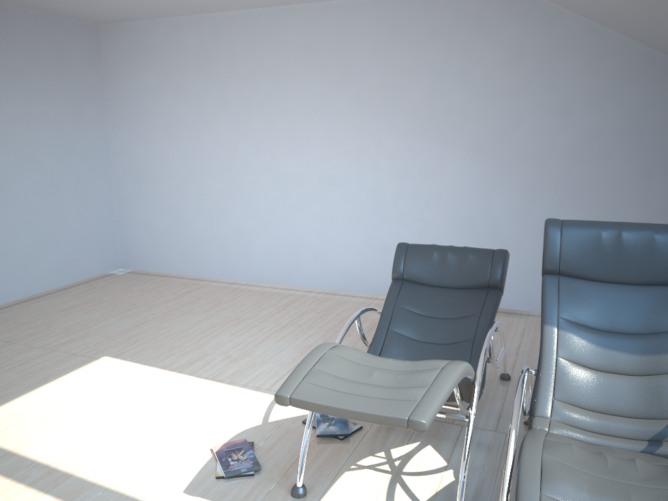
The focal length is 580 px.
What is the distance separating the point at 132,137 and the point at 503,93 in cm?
423

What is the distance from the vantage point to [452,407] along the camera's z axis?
2774mm

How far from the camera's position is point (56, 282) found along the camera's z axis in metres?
6.37

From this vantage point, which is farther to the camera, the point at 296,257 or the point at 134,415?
the point at 296,257

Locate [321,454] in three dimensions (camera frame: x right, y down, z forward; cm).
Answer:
(-7, 110, 312)

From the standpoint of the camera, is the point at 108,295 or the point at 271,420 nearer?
the point at 271,420

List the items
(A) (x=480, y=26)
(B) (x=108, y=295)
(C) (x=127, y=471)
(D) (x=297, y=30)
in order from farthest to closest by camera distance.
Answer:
(B) (x=108, y=295) → (D) (x=297, y=30) → (A) (x=480, y=26) → (C) (x=127, y=471)

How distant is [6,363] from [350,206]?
333 centimetres

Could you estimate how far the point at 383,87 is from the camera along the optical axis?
554 centimetres

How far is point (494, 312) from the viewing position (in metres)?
3.48

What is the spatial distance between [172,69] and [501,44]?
3532mm

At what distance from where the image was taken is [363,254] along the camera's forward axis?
19.5ft

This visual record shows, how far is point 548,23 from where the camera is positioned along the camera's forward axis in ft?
16.1

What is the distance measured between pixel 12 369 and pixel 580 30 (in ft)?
17.1

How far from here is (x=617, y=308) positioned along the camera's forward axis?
2.79 metres

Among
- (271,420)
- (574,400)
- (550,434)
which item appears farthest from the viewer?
(271,420)

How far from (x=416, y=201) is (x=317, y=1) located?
216 cm

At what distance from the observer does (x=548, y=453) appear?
6.99 ft

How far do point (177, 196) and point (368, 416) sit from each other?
5.11 metres

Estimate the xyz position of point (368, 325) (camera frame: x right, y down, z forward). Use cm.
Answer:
(31, 67, 519)

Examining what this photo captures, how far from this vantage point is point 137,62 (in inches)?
259

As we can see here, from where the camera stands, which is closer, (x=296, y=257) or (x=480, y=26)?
(x=480, y=26)

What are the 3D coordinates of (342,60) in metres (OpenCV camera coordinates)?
(0.08, -1.85, 5.65)
